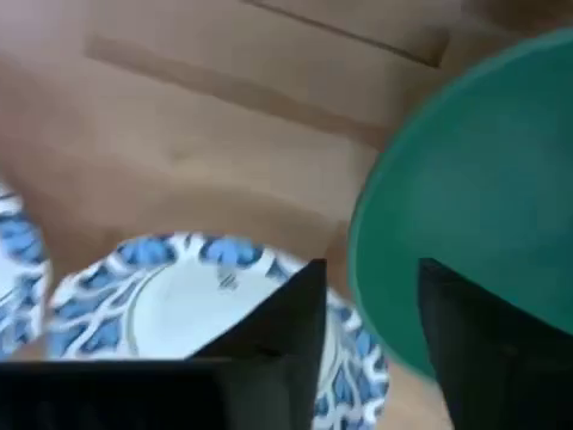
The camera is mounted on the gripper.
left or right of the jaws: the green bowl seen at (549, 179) right
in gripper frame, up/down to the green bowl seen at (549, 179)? up 7 millimeters
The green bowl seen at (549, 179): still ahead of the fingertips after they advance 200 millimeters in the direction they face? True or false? false
